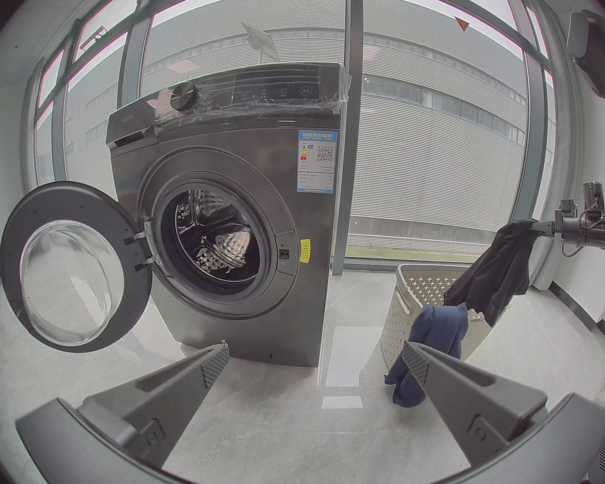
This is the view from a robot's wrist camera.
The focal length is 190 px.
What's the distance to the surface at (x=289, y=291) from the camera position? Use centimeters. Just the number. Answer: 43.5
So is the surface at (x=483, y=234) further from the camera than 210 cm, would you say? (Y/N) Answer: N
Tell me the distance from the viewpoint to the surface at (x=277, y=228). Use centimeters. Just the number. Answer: 38.1
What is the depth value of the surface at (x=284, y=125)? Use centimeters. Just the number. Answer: 28.7
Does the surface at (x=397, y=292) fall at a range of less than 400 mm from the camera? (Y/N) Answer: N
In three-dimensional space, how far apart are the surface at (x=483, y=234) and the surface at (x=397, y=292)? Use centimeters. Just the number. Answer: 130.3
